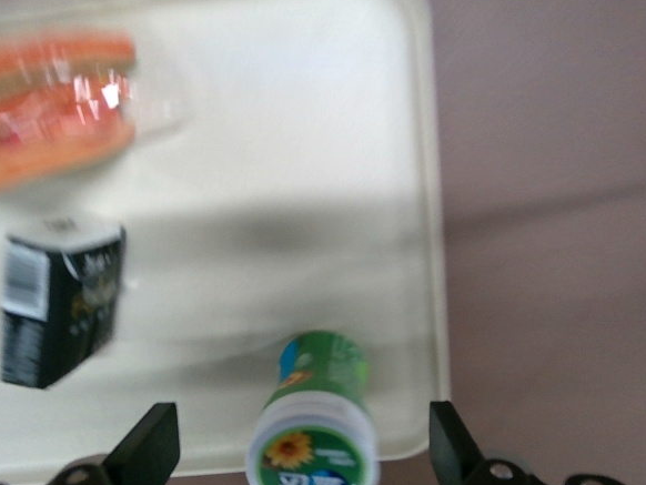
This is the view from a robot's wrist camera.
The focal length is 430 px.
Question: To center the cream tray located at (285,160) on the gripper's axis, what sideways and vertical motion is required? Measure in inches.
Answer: left by 0.6 inches; up by 3.8 inches

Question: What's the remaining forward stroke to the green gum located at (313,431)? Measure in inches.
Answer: roughly 0.4 inches

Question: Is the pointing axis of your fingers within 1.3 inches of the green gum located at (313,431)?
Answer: yes

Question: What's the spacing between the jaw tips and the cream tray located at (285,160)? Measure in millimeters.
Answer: roughly 126 millimeters

